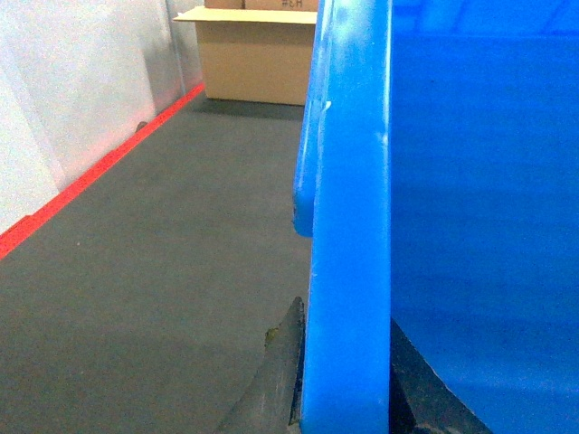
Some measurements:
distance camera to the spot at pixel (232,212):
67 centimeters
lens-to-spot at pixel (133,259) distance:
57 centimeters
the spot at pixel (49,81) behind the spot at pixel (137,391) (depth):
33 centimeters
